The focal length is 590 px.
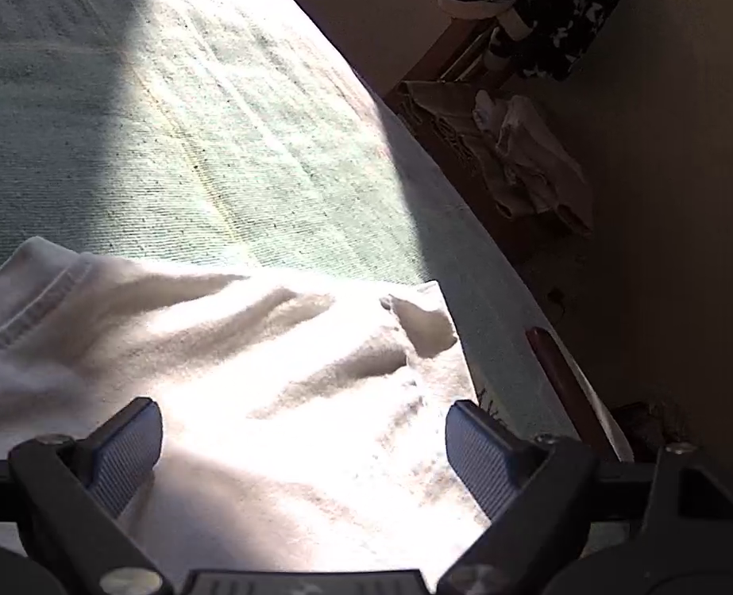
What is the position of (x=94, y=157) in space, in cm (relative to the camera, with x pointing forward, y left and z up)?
(22.6, 11.4, 5.9)

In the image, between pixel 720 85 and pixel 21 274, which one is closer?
pixel 21 274

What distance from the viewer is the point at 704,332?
49.22 inches

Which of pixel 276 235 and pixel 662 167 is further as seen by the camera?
pixel 662 167

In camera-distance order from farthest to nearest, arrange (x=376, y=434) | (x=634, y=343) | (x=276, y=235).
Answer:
(x=634, y=343) > (x=276, y=235) > (x=376, y=434)

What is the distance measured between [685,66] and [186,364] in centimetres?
133.6

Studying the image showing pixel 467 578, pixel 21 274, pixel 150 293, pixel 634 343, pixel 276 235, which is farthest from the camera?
pixel 634 343

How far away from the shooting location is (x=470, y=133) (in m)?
0.99

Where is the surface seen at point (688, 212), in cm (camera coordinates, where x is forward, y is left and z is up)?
(120.5, -74.3, 18.4)

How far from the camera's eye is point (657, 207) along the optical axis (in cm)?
123.9

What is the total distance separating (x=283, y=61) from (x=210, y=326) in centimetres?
28.7

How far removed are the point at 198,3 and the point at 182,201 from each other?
21.4 cm

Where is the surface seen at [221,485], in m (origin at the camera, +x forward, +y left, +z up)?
(0.163, 0.041, -0.055)

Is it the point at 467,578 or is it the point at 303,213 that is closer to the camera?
the point at 467,578

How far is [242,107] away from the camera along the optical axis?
33.8cm

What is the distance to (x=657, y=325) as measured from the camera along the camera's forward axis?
1.31 metres

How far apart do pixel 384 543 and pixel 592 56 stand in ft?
4.30

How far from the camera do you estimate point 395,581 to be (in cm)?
6.4

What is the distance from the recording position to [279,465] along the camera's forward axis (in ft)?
0.60

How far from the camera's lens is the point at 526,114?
103.4 cm

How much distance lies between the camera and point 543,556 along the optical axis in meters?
0.07

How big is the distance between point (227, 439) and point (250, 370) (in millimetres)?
31

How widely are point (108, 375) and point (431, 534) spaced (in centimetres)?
13.6
